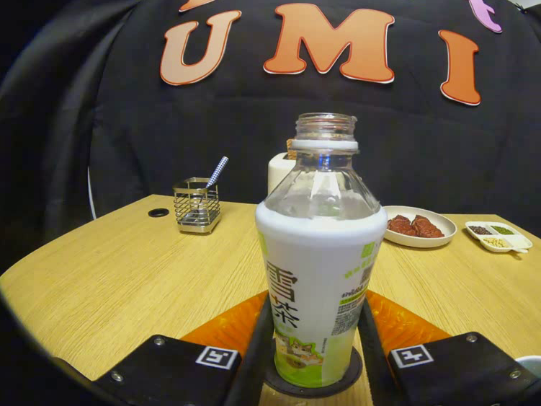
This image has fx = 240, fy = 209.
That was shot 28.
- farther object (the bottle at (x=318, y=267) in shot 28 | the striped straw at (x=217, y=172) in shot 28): striped straw
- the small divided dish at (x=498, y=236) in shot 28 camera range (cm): 31.0
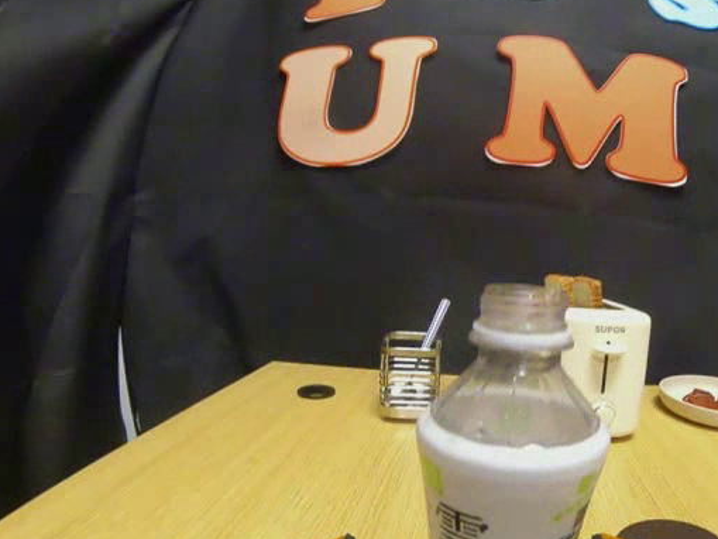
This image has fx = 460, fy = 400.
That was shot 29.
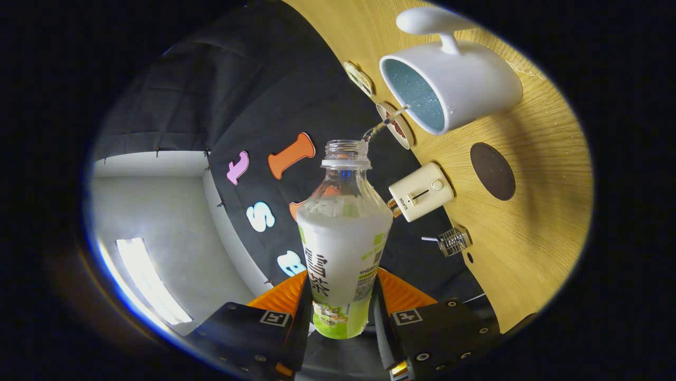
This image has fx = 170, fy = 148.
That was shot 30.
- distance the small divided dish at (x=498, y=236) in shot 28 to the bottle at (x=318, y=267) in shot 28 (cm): 50.3
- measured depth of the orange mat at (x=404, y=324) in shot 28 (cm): 8.6
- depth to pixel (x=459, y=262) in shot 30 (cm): 61.7
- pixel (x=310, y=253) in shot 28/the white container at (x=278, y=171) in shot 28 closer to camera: pixel (x=310, y=253) in shot 28
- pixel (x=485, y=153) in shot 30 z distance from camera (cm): 14.9
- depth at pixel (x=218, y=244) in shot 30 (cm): 191.8
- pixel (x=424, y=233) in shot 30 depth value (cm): 65.7
